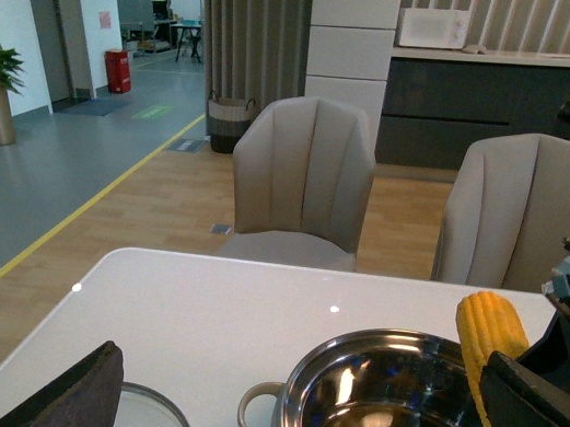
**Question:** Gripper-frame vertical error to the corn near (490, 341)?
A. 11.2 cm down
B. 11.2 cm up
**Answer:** A.

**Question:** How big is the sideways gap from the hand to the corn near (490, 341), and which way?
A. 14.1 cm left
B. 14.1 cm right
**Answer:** B.

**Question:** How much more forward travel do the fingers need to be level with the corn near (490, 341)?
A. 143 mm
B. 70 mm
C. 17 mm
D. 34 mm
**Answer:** A.

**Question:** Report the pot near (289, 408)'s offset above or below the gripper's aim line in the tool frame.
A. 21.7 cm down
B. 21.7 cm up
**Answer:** A.

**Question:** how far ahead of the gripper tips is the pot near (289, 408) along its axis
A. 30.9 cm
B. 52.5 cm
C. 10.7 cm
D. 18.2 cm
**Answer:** D.

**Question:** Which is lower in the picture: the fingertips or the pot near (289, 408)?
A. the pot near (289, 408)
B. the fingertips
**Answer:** A.

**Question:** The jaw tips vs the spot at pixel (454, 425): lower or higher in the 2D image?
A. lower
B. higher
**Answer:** B.

